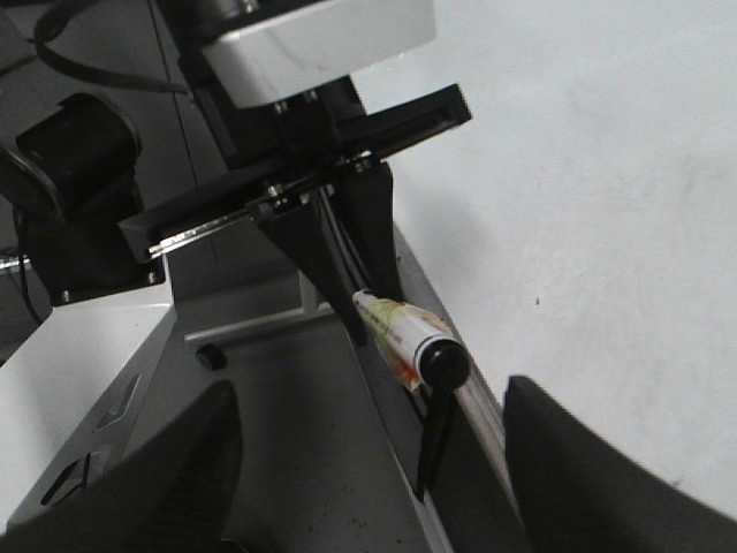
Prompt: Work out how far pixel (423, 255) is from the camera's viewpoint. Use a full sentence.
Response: The camera is separated from pixel (423, 255) by 14.8 inches.

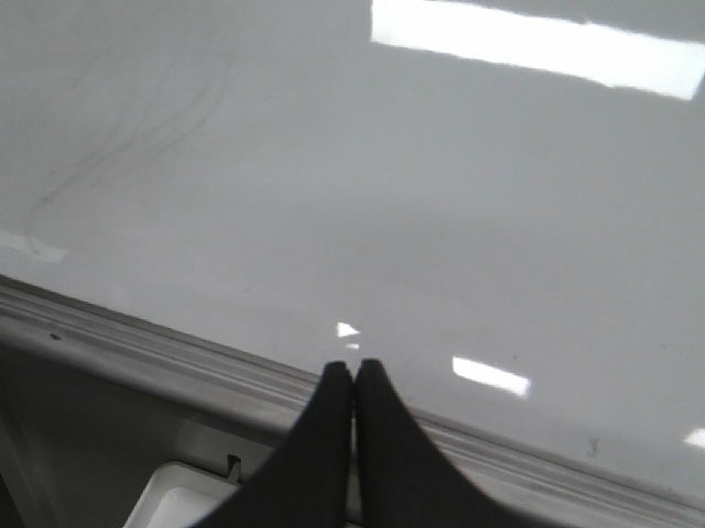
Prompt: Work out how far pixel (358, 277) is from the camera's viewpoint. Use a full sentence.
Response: The camera is separated from pixel (358, 277) by 6.9 inches.

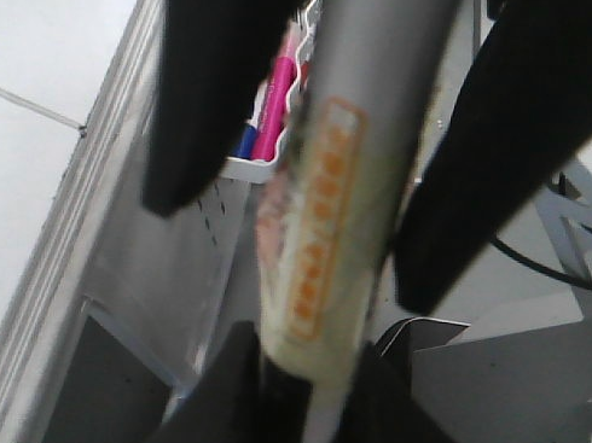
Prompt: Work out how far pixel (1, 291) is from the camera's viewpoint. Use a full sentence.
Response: The camera is separated from pixel (1, 291) by 8.0 inches.

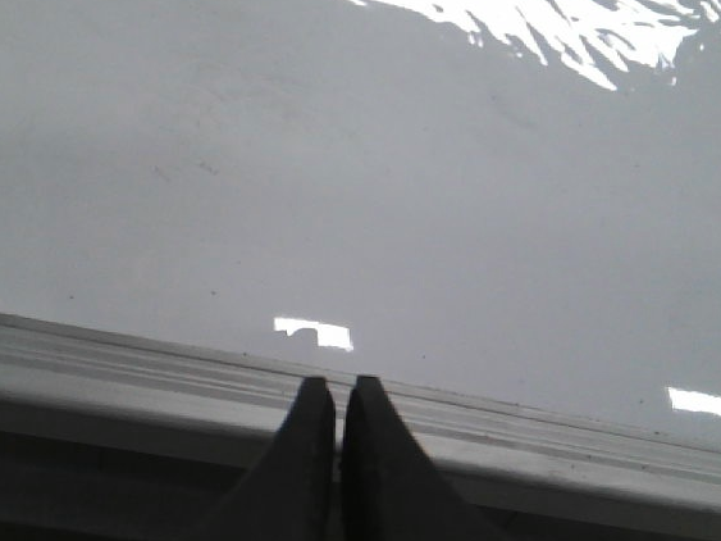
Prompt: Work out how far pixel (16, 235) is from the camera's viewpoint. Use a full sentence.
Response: The camera is separated from pixel (16, 235) by 7.2 inches.

